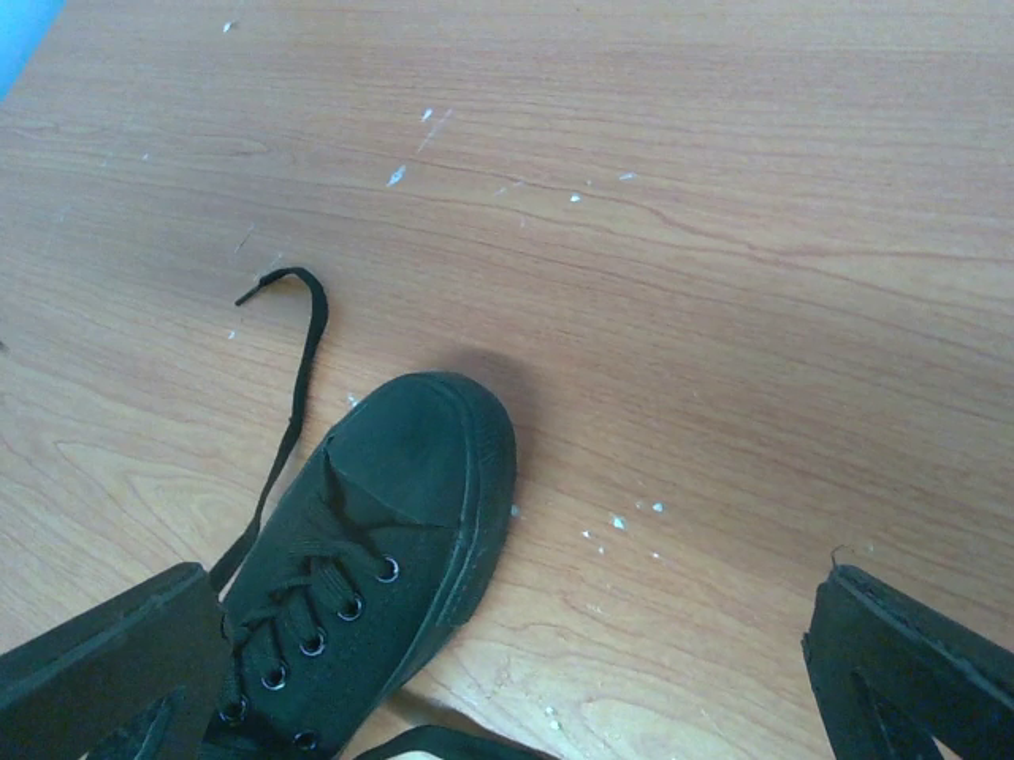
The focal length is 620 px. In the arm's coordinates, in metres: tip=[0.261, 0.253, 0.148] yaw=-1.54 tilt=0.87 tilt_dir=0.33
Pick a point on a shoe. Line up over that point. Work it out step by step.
Shoe: pixel (371, 562)
Going straight down, the gripper lands at: (649, 612)
Offset right in the picture ≈ -0.083 m
Offset up in the picture ≈ 0.015 m
Picture right, in the arm's axes = (cos(yaw), sin(yaw)) = (cos(-1.54), sin(-1.54)) = (0.031, -1.000)
Picture up, in the arm's axes = (-sin(yaw), cos(yaw)) = (1.000, 0.031)
Move = offset right × picture right + offset up × picture up = -0.083 × (0.031, -1.000) + 0.015 × (1.000, 0.031) = (0.012, 0.083) m
Target = tip + move = (0.261, 0.253) + (0.012, 0.083) = (0.273, 0.336) m
Distance to move = √(0.012² + 0.083²) = 0.084 m
Lined up before moving (within 0.02 m)? 0.084 ≥ 0.02, so no
